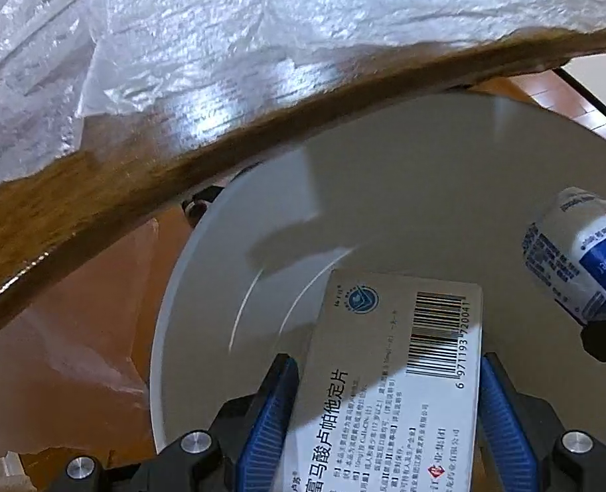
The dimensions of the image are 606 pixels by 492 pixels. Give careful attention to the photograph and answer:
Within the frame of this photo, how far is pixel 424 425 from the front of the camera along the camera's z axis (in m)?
0.094

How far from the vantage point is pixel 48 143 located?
0.080m

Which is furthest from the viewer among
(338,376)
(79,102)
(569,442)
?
(338,376)

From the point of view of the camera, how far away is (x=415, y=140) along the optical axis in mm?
180

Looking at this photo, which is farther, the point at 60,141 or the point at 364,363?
the point at 364,363

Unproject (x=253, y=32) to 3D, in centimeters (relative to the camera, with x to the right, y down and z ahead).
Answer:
(-1.4, -5.2, 9.1)

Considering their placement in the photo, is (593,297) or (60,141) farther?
(593,297)

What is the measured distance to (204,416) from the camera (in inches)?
5.80

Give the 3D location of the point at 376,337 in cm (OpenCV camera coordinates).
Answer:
(2.1, 2.6, 11.4)

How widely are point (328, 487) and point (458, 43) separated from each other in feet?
0.379

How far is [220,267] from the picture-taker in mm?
167

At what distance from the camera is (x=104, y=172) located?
2.95 inches

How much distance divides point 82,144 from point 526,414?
120 millimetres

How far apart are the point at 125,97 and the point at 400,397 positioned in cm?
10.1

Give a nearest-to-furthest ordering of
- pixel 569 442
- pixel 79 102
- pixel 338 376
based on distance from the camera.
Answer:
pixel 569 442
pixel 79 102
pixel 338 376

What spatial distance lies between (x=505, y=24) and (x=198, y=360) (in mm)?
157

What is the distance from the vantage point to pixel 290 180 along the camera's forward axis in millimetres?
176

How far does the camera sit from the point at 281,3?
3.79 inches

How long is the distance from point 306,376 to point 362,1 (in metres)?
0.105

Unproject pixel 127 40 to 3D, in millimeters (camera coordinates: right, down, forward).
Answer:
(-51, -56, 95)

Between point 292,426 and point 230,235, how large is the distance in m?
0.090

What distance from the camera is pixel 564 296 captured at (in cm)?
12.5
